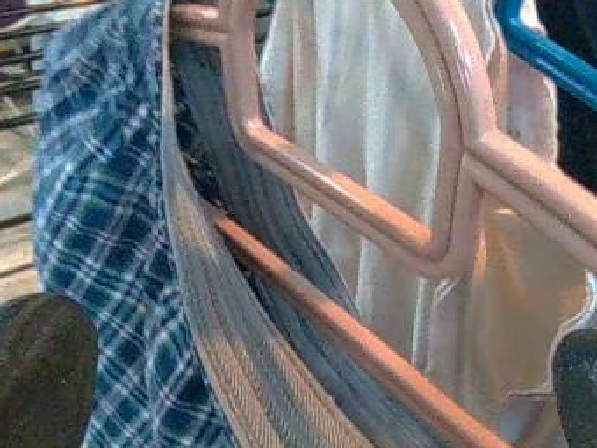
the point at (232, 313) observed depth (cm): 20.8
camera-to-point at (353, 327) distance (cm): 20.0
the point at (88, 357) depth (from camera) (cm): 9.6
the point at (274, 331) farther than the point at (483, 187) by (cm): 5.2
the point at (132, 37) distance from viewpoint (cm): 22.4
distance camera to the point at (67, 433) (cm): 8.5
